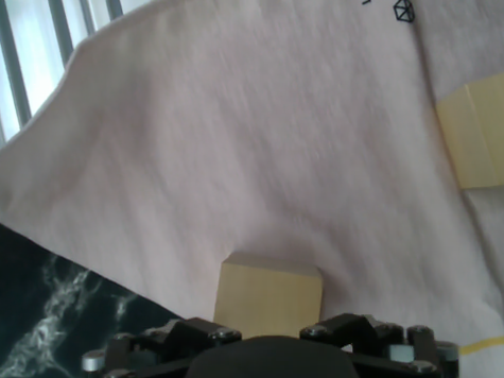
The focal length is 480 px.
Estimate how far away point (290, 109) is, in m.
0.33
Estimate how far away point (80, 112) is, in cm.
32.2
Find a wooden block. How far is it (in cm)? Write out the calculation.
Location: (270, 292)
Opposite edges: (217, 291), (319, 307)
Span in the image = √((319 - 217)² + (307 - 291)²) = 103 px
Physical span ≈ 5.8 cm
Distance = focal length · physical span / span in the image = 480 · 5.8 / 103 = 27.0 cm
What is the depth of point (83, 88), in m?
0.31
